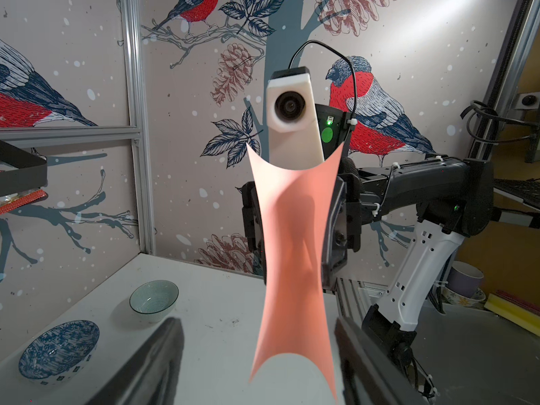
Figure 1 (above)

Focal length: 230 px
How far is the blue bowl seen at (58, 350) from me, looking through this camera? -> 0.456 m from the camera.
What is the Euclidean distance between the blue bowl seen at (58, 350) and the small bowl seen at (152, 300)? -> 0.194 m
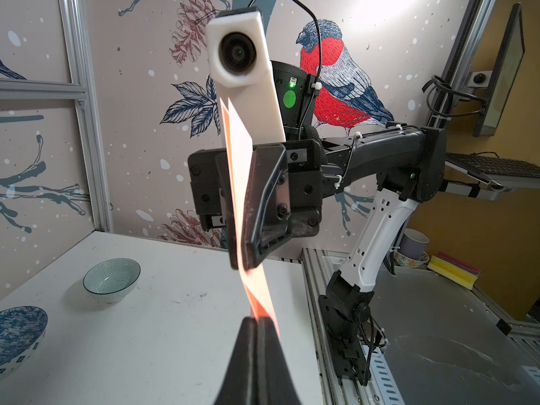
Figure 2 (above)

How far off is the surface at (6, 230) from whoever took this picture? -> Around 0.517 m.
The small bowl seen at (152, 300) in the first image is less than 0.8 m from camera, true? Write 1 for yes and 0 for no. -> 1
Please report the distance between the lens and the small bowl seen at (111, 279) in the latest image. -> Roughly 0.552 m.
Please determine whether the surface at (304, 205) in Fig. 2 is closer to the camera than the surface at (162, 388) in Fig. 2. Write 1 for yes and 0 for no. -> 1
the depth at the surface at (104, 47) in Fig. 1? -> 0.605 m or so.
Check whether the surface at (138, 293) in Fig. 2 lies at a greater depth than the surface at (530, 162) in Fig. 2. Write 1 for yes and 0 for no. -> 0
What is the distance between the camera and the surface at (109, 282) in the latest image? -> I'd say 0.545 m.
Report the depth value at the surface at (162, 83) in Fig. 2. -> Roughly 0.638 m from the viewpoint.
